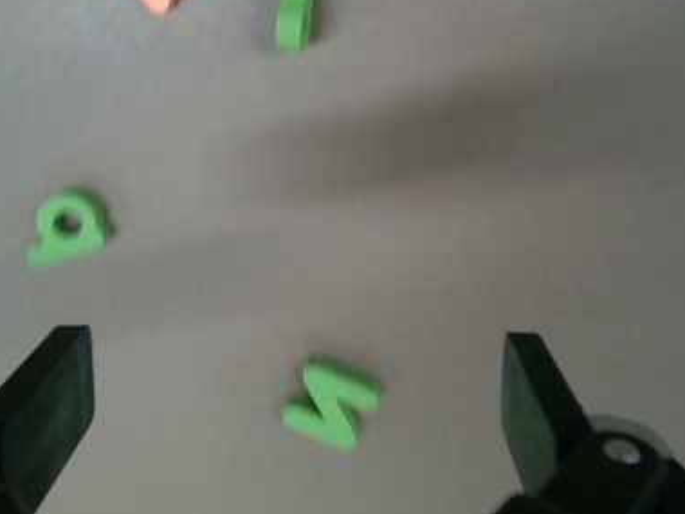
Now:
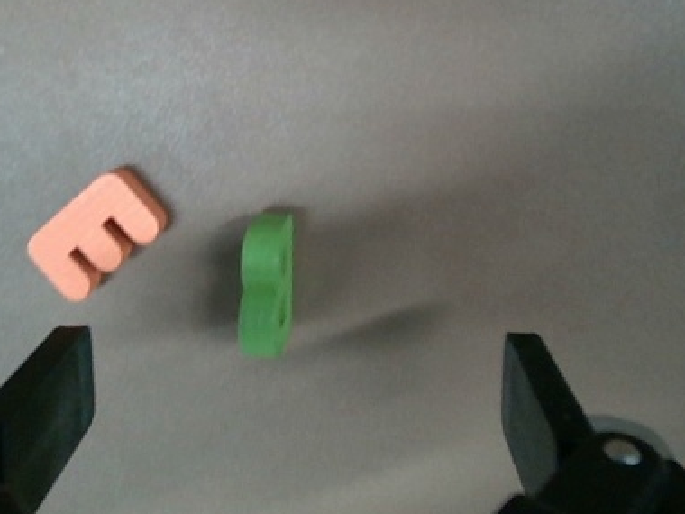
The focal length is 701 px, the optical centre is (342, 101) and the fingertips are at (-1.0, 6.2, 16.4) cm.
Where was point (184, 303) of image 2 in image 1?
[234, 25]
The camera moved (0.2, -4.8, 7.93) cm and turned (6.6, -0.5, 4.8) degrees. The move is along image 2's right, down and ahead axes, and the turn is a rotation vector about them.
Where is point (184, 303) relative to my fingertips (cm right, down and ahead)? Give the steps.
In image 1: (234, 25)
Lens distortion: small
Corrected for the turn = (234, 25) rotated by (-6.6, 0.5, -4.8) degrees = (238, 115)
Disparity in y = 115 - 303 = -188 px
Pixels from centre = 115 - 101 = 14 px
Depth = (focal length * move down - pixels from centre * move ahead) / disparity = (701 * (-4.8) - 14 * 7.93) / (-188) = (-3364.8 - 111.02) / (-188) = -3475.82 / (-188) = 18.5 cm
Right of the camera = (x - centre x) * depth / focal length = (184 - 342) * 18.5 / 701 = -4.2 cm
Down from the camera = (y - centre y) * depth / focal length = (303 - 101) * 18.5 / 701 = 5.3 cm
Offset = (right, down, depth) - fingertips = (-4.2, 5.3, 18.5) - (-1.0, 6.2, 16.4) = (-3.2, -0.9, 2.1) cm
Is that point where the fingertips would close? no
